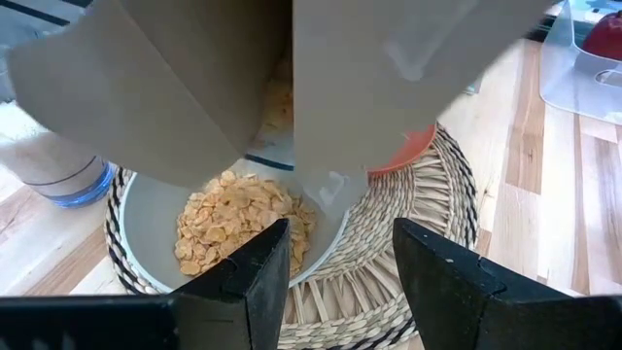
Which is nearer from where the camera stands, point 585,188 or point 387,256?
point 387,256

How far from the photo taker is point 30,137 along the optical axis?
0.744 ft

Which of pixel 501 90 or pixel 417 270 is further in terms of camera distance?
pixel 501 90

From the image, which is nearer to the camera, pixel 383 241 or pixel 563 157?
pixel 383 241

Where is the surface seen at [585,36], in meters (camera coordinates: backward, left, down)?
(-0.514, -0.448, -0.233)

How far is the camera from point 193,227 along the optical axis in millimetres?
262

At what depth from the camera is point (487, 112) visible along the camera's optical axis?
0.423 metres

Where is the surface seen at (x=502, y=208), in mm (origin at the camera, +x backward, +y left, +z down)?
(-327, -198, 32)

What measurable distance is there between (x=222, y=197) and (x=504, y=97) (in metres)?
0.412

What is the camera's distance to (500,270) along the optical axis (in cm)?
6.8

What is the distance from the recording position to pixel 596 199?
1.119ft

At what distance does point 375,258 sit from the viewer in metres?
0.280

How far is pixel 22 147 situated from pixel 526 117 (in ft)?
1.768

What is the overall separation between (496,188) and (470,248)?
0.093 metres

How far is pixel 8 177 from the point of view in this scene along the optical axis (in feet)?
1.047

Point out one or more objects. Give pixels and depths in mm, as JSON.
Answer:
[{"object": "bowl", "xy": [234, 228], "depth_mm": 253}]

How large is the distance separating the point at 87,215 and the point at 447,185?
1.186 feet

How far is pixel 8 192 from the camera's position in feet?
1.010
